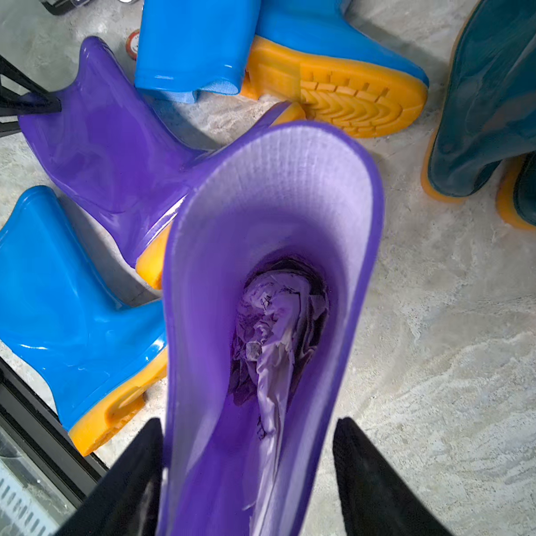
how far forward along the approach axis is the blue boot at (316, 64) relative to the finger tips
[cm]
26.9 centimeters

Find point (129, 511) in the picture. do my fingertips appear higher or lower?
Higher

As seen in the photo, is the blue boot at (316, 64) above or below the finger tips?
Above

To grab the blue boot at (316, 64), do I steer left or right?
Right

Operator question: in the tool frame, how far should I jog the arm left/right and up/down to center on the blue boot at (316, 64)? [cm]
Right by 6.7 centimeters, up by 11.9 centimeters

